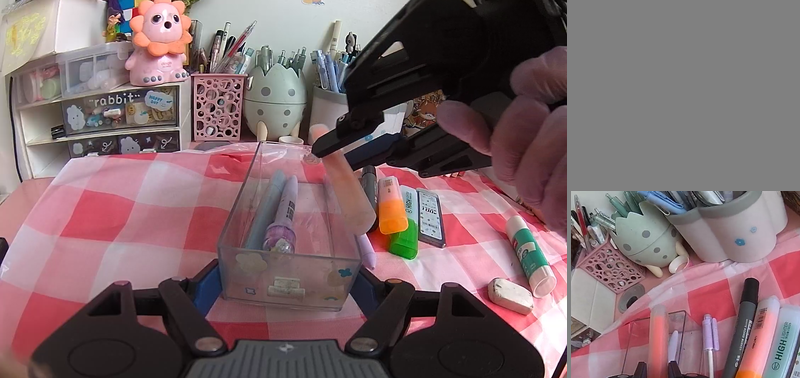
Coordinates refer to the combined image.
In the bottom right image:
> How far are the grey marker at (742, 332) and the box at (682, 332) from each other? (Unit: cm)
My estimate is 7.6cm.
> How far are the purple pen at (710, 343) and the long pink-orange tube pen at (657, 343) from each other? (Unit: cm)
My estimate is 7.3cm.
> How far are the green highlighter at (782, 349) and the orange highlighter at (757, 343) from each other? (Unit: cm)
My estimate is 2.4cm.
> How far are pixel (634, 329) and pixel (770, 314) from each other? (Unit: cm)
My estimate is 17.9cm.
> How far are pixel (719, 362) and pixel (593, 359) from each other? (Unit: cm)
My estimate is 18.6cm.
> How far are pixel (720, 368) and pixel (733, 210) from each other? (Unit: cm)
My estimate is 15.3cm.
